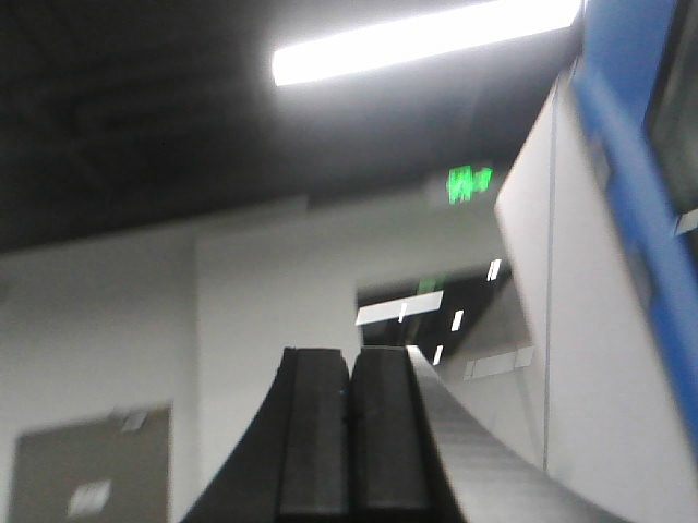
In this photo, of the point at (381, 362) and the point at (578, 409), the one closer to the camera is the point at (381, 362).
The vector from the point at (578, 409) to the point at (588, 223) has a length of 18.5 in.
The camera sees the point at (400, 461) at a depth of 3.2 in.
